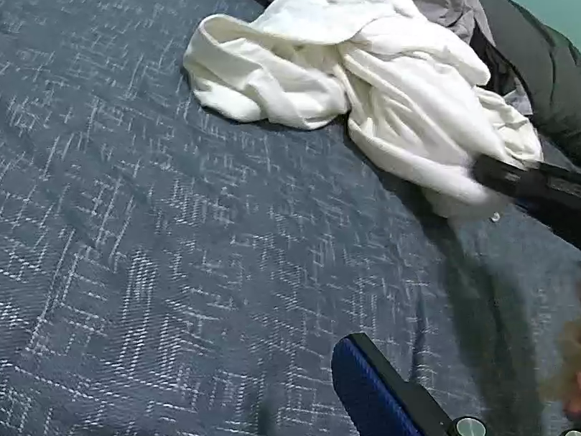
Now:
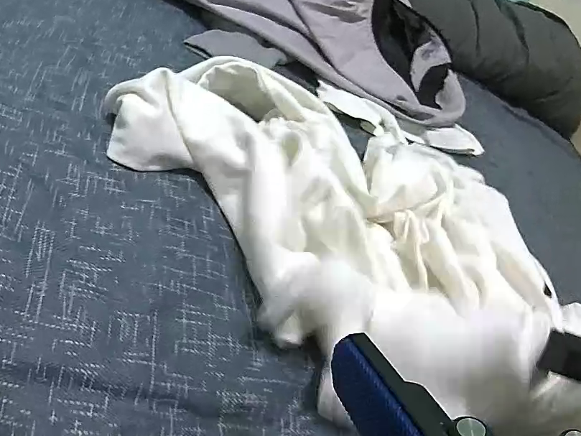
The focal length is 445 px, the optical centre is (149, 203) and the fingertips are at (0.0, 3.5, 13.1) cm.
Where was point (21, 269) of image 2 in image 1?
[118, 311]
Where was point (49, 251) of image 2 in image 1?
[149, 290]
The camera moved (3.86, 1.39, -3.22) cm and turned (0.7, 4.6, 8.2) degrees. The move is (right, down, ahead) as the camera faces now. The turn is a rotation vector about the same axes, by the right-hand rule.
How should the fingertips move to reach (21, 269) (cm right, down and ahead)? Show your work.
Same point in image 1: (118, 311)
Lens distortion: small
Without the rotation = (118, 311) rotated by (-0.7, -4.6, -8.2) degrees = (98, 324)
Shift in x = 98 − 21 = 77 px
Pixels from centre = 98 − 149 = -51 px
Depth = (focal length × move right − pixels from centre × move ahead) / shift = (445 × 3.86 − (-51) × (-3.22)) / 77 = (1717.7 − 164.22) / 77 = 1553.48 / 77 = 20.2 cm
Right of the camera ≈ -6.0 cm
Down from the camera ≈ 3.2 cm
Offset = (right, down, depth) − fingertips = (-6.0, 3.2, 20.2) − (0.0, 3.5, 13.1) = (-6.0, -0.3, 7.1) cm
Between the fingers? no
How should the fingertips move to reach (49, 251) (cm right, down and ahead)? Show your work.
Same point in image 1: (149, 290)
Lens distortion: small
Without the rotation = (149, 290) rotated by (-0.7, -4.6, -8.2) degrees = (126, 297)
Shift in x = 126 − 49 = 77 px
Pixels from centre = 126 − 149 = -23 px
Depth = (focal length × move right − pixels from centre × move ahead) / shift = (445 × 3.86 − (-23) × (-3.22)) / 77 = (1717.7 − 74.06) / 77 = 1643.64 / 77 = 21.3 cm
Right of the camera = (x − centre x) × depth / focal length = (49 − 149) × 21.3 / 445 = -4.8 cm
Down from the camera = (y − centre y) × depth / focal length = (251 − 203) × 21.3 / 445 = 2.3 cm
Offset = (right, down, depth) − fingertips = (-4.8, 2.3, 21.3) − (0.0, 3.5, 13.1) = (-4.8, -1.2, 8.2) cm
Between the fingers? no
